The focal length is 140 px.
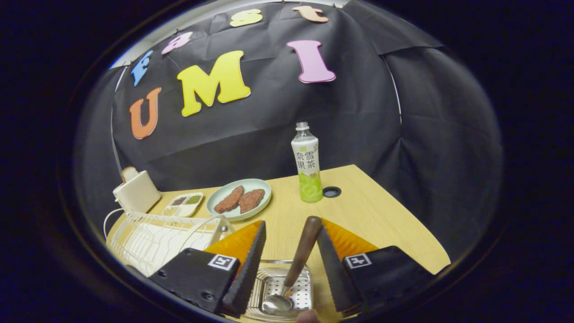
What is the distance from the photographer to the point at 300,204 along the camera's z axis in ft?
1.15

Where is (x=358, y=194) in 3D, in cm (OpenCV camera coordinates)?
(17.2, 8.6, 33.7)

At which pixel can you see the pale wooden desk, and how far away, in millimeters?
(381, 220), 229 millimeters

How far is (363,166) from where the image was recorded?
668mm

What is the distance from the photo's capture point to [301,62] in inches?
18.38

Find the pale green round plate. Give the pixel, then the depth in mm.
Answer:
[260, 185], 460 mm

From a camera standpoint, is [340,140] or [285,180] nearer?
[285,180]

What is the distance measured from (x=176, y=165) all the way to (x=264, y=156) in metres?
0.48

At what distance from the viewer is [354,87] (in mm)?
519

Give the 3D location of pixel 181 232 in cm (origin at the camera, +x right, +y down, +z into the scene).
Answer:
(-28.4, 20.1, 24.8)

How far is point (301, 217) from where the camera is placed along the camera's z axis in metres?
0.30

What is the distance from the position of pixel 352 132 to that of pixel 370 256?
0.63 m

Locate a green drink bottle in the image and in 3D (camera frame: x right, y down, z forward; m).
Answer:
[306, 164], at (0.033, -0.001, 0.306)

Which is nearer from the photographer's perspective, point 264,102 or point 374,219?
point 374,219

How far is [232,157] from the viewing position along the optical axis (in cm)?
59.8

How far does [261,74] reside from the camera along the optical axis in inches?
19.15

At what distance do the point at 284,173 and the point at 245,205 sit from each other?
1.049ft

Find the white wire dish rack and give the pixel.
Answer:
(152, 240)

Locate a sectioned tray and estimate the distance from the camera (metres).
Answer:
[182, 204], 0.382 metres

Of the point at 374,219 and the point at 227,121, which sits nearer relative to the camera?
the point at 374,219

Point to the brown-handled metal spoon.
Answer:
[293,269]

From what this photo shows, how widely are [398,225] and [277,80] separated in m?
0.67

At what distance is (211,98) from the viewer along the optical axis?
0.50 m
